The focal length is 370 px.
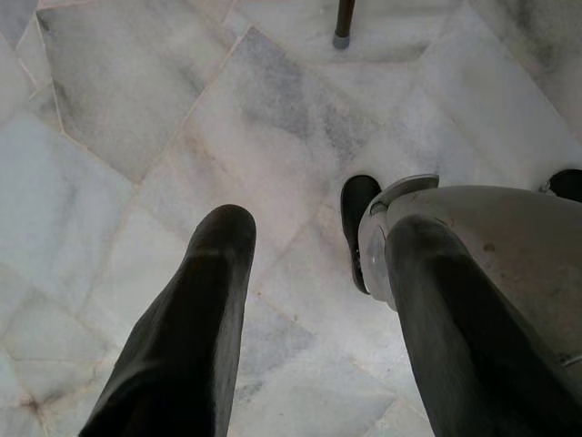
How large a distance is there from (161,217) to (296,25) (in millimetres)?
395

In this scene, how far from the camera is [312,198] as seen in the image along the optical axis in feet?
2.042

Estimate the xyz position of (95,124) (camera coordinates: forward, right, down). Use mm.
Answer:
(647, -344, -162)

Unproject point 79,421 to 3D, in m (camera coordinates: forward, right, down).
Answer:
(0.730, -0.421, 0.407)

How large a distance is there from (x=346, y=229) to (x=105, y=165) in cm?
43.9

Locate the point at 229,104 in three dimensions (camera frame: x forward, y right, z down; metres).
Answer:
(0.618, -0.104, -0.188)

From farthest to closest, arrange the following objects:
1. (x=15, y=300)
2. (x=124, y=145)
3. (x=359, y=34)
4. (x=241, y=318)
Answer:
(x=15, y=300), (x=124, y=145), (x=359, y=34), (x=241, y=318)

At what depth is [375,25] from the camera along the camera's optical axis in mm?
579

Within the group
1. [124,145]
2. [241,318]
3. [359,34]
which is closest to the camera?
[241,318]

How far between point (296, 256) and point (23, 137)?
1.762 ft

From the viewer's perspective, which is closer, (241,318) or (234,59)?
(241,318)

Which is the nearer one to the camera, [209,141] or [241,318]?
[241,318]

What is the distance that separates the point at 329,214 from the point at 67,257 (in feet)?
1.614

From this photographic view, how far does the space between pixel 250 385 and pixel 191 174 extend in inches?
15.64

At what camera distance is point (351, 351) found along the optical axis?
0.645m

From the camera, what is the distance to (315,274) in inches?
25.04

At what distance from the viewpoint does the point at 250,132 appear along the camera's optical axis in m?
0.620

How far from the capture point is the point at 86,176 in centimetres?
66.0

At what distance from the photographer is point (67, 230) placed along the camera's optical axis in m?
0.679

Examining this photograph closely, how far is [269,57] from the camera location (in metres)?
0.601

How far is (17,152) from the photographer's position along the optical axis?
0.671 m

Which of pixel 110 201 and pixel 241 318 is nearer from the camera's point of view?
pixel 241 318

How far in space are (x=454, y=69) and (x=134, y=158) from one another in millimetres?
552
